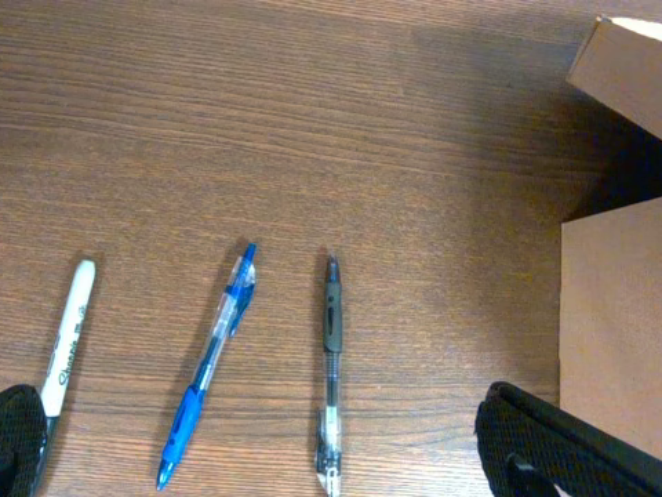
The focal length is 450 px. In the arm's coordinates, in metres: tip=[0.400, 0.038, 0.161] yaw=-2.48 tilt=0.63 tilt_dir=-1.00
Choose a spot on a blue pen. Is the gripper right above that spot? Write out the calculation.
Blue pen: pixel (208, 366)
Going straight down, the gripper lands at: (246, 356)
Offset right in the picture ≈ -0.022 m
Offset up in the picture ≈ -0.006 m
Picture right, in the arm's axes = (cos(yaw), sin(yaw)) = (cos(-2.48), sin(-2.48)) = (-0.789, -0.614)
Picture up, in the arm's axes = (-sin(yaw), cos(yaw)) = (0.614, -0.789)
Move = offset right × picture right + offset up × picture up = -0.022 × (-0.789, -0.614) + (-0.006) × (0.614, -0.789) = (0.014, 0.018) m
Goal = tip + move = (0.400, 0.038) + (0.014, 0.018) = (0.414, 0.056) m
Length of the move = √(0.014² + 0.018²) = 0.023 m
Lined up (within 0.02 m)? 0.023 ≥ 0.02, so no
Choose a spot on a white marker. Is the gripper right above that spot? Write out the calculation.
White marker: pixel (69, 336)
Going straight down, the gripper lands at: (246, 356)
Offset right in the picture ≈ -0.098 m
Offset up in the picture ≈ 0.011 m
Picture right, in the arm's axes = (cos(yaw), sin(yaw)) = (cos(-2.48), sin(-2.48)) = (-0.789, -0.614)
Picture up, in the arm's axes = (-sin(yaw), cos(yaw)) = (0.614, -0.789)
Move = offset right × picture right + offset up × picture up = -0.098 × (-0.789, -0.614) + 0.011 × (0.614, -0.789) = (0.084, 0.051) m
Goal = tip + move = (0.400, 0.038) + (0.084, 0.051) = (0.484, 0.089) m
Length of the move = √(0.084² + 0.051²) = 0.098 m
Lined up (within 0.02 m)? 0.098 ≥ 0.02, so no
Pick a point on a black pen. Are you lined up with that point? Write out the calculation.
Black pen: pixel (331, 370)
Going straight down, the gripper lands at: (246, 356)
Offset right in the picture ≈ 0.049 m
Offset up in the picture ≈ -0.008 m
Picture right, in the arm's axes = (cos(yaw), sin(yaw)) = (cos(-2.48), sin(-2.48)) = (-0.789, -0.614)
Picture up, in the arm's axes = (-sin(yaw), cos(yaw)) = (0.614, -0.789)
Move = offset right × picture right + offset up × picture up = 0.049 × (-0.789, -0.614) + (-0.008) × (0.614, -0.789) = (-0.044, -0.024) m
Goal = tip + move = (0.400, 0.038) + (-0.044, -0.024) = (0.356, 0.014) m
Length of the move = √((-0.044)² + (-0.024)²) = 0.050 m
Lined up (within 0.02 m)? 0.050 ≥ 0.02, so no
